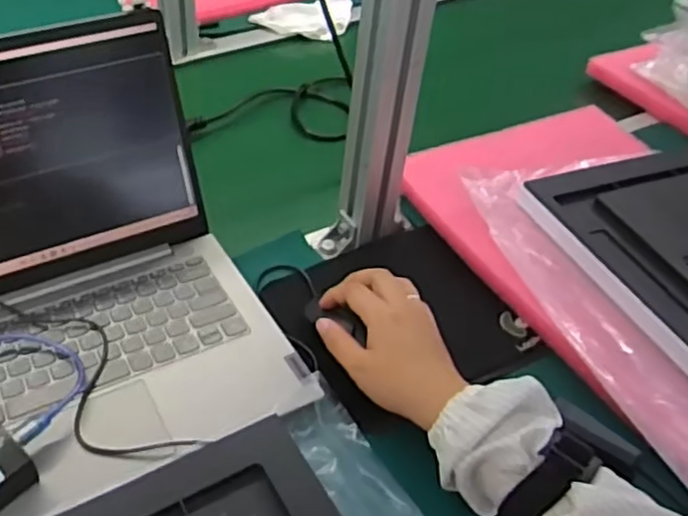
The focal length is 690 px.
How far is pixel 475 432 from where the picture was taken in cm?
46.6

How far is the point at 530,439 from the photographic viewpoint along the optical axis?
17.67 inches

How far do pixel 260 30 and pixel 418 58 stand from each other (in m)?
0.535

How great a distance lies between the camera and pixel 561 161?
2.504ft

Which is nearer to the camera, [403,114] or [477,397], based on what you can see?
[477,397]

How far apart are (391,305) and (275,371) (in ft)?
0.347

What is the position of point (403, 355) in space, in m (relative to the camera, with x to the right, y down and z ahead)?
(0.042, 0.071, 0.511)

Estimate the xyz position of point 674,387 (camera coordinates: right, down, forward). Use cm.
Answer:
(25.0, 9.9, 55.4)

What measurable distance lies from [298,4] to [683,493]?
0.864 meters

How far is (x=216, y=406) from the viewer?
1.677ft

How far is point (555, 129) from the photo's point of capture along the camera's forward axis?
79.4cm

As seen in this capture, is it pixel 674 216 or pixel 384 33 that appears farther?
pixel 674 216

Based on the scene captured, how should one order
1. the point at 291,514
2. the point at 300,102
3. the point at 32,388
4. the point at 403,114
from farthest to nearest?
the point at 300,102, the point at 403,114, the point at 32,388, the point at 291,514

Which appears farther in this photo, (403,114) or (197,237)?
(197,237)

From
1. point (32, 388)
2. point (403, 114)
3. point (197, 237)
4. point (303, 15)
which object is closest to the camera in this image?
point (32, 388)

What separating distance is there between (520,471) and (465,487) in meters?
0.044

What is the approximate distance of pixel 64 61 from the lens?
550 millimetres

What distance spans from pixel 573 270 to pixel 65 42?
1.561 ft

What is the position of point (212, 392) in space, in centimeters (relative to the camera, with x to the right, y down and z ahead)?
(-10.2, 10.4, 52.1)

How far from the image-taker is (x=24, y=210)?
560 millimetres

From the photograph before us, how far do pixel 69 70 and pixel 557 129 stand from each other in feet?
1.713

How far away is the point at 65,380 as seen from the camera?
20.15 inches

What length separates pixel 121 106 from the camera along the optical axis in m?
0.586
